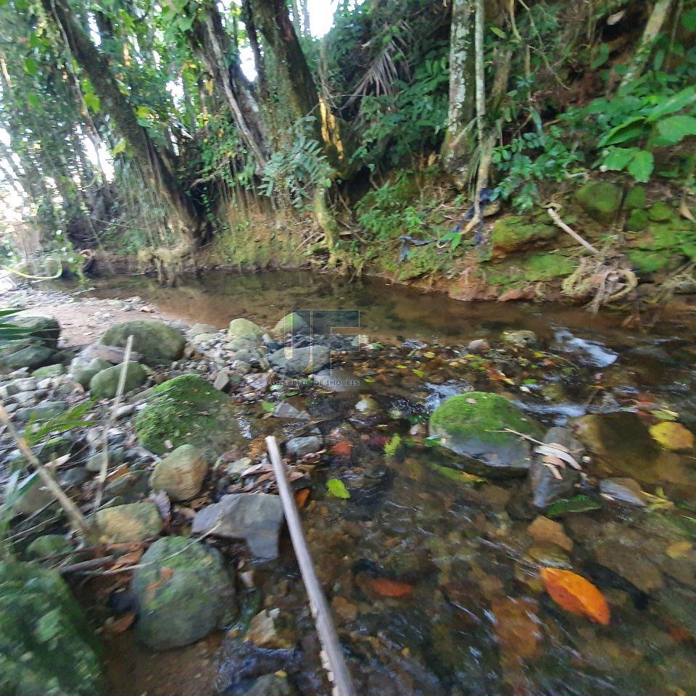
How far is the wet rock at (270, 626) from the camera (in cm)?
144.7
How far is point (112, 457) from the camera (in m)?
2.268
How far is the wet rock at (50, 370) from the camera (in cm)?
339.3
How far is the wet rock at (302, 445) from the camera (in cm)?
252.5
